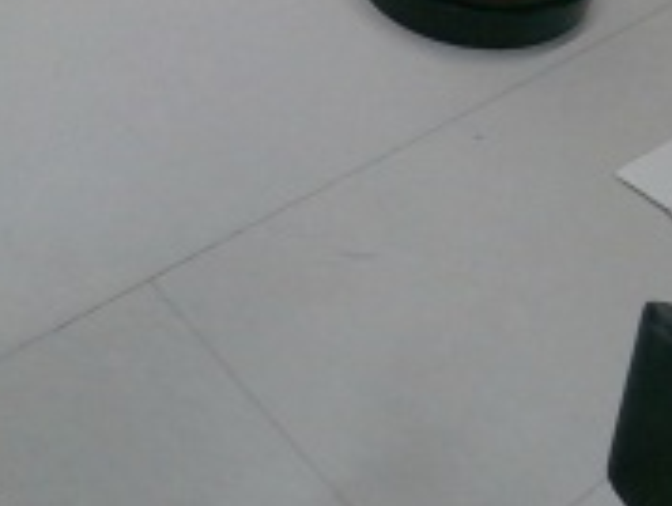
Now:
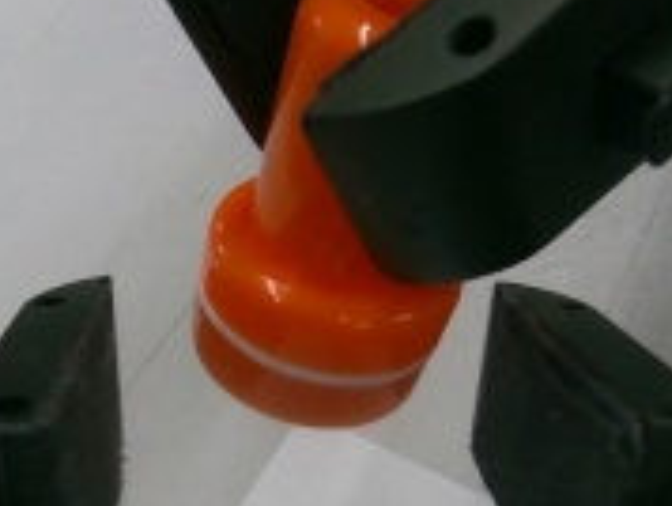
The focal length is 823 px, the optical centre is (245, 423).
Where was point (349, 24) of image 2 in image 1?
out of view
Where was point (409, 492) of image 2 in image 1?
out of view
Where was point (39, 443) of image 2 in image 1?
on the gripper
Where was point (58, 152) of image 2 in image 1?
out of view
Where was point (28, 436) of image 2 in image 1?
on the gripper
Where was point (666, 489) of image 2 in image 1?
on the gripper
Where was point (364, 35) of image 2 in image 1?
out of view
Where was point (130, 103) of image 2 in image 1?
out of view
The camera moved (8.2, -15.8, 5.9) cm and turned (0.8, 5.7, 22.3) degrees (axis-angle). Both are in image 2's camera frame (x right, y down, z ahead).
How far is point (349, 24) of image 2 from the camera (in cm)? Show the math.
Match in image 1: out of view, so can't triangulate
Estimated depth ≈ 6.2 cm
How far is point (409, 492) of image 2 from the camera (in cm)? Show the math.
Match in image 1: out of view, so can't triangulate
Estimated depth ≈ 17.8 cm
